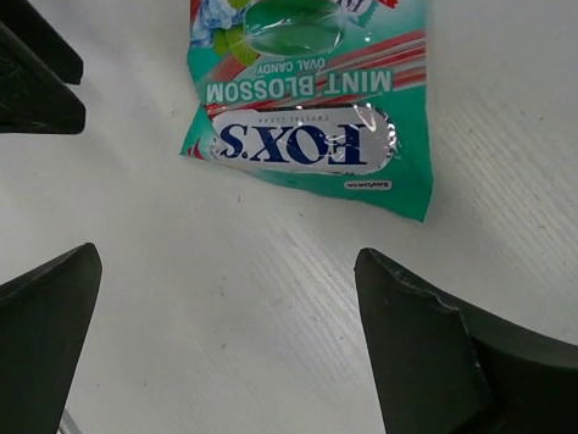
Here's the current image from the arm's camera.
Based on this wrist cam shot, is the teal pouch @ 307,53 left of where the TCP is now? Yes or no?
No.

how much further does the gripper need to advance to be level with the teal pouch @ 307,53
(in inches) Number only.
4.9

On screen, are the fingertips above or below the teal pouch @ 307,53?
Below.

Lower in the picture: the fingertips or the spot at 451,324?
The spot at 451,324.

